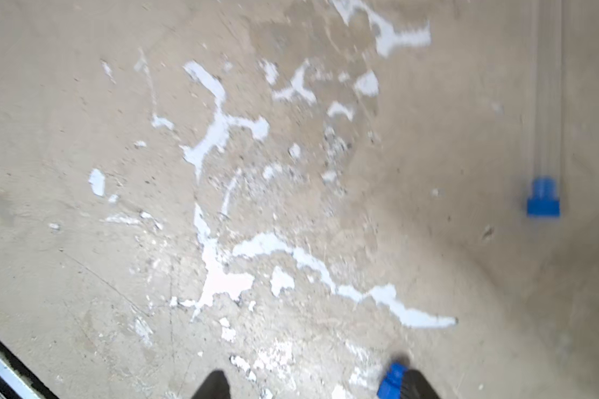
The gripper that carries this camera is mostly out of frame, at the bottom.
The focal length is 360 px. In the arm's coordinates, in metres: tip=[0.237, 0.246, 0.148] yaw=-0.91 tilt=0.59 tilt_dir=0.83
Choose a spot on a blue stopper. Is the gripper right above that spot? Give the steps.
Blue stopper: pixel (542, 204)
Where the gripper would land: (337, 300)
Gap right in the image: about 0.115 m
Gap up in the image: about 0.054 m
Image right, in the arm's axes = (cos(yaw), sin(yaw)) = (cos(-0.91), sin(-0.91)) = (0.614, -0.790)
Image up, in the arm's axes = (-sin(yaw), cos(yaw)) = (0.790, 0.614)
Move = gap right * image right + gap up * image up = 0.115 * (0.614, -0.790) + 0.054 * (0.790, 0.614) = (0.113, -0.058) m
Target = tip + move = (0.237, 0.246) + (0.113, -0.058) = (0.350, 0.188) m
Distance to move = sqrt(0.113^2 + (-0.058)^2) = 0.127 m
Lined up (within 0.02 m)? 0.127 >= 0.02, so no
